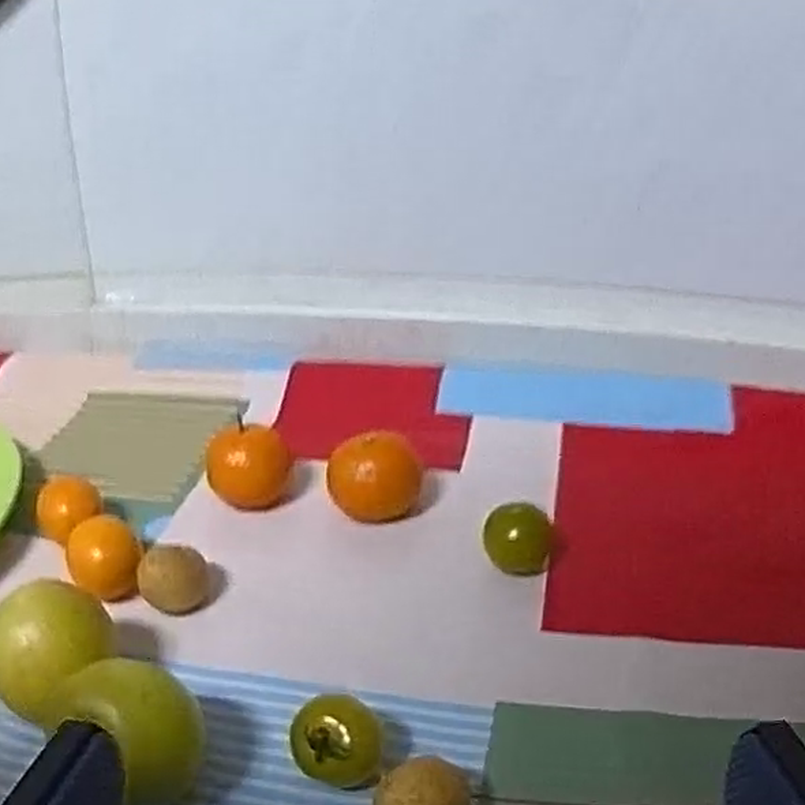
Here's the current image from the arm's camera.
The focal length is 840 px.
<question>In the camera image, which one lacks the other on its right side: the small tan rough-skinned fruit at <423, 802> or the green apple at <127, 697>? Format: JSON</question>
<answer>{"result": "the small tan rough-skinned fruit"}</answer>
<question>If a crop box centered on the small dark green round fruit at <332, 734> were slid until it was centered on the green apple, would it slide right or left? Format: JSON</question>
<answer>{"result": "left"}</answer>
